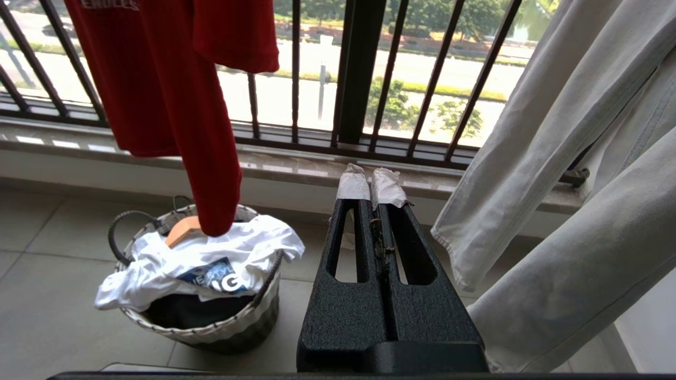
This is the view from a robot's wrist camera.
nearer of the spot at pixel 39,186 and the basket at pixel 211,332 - The basket at pixel 211,332
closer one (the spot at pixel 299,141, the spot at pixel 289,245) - The spot at pixel 289,245
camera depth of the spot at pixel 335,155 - 1115mm
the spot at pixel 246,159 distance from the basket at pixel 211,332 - 580mm
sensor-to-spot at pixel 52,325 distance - 987mm
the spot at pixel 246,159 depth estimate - 1121mm
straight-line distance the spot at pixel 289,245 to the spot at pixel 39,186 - 1167mm
